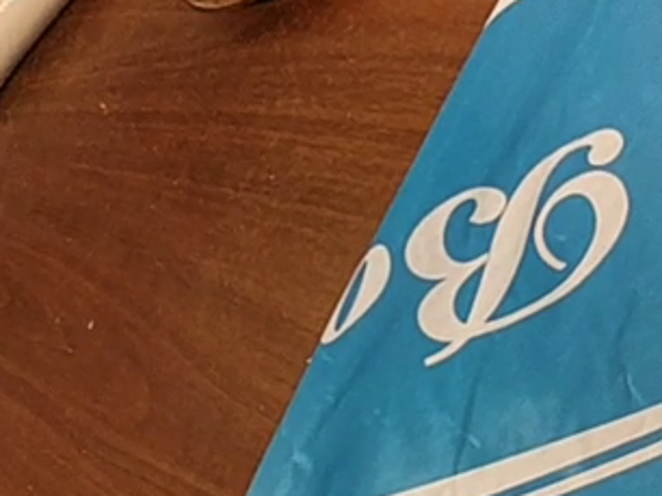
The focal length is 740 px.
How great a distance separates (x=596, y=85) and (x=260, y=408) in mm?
171

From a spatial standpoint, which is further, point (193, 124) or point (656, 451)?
point (193, 124)

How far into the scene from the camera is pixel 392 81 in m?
0.295

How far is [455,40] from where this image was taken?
28.2cm

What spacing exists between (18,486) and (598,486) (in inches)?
13.29

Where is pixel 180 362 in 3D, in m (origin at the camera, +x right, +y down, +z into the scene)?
(-0.067, 0.050, 0.320)

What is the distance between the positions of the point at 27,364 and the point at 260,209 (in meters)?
0.198

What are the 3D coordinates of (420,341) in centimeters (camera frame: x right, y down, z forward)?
(2.6, 2.7, 20.8)

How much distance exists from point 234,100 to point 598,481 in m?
0.260

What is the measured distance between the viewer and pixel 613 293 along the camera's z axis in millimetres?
182

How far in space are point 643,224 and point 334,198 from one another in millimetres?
138

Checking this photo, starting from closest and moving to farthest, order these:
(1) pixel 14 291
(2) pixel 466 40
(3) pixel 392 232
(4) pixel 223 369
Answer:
(3) pixel 392 232 < (2) pixel 466 40 < (4) pixel 223 369 < (1) pixel 14 291

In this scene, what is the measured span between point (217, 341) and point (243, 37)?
16.4cm

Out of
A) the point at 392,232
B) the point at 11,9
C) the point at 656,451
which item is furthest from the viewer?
the point at 11,9

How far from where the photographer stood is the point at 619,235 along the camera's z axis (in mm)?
186

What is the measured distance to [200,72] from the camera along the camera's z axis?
392 mm

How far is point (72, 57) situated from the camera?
0.523 m

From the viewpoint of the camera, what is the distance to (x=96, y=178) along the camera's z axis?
0.428 metres

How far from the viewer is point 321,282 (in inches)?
11.11

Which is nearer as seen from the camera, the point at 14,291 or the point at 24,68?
the point at 14,291

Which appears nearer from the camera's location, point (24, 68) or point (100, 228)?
point (100, 228)

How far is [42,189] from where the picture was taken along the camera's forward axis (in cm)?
47.4

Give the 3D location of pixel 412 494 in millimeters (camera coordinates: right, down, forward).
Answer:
(22, 69, 196)
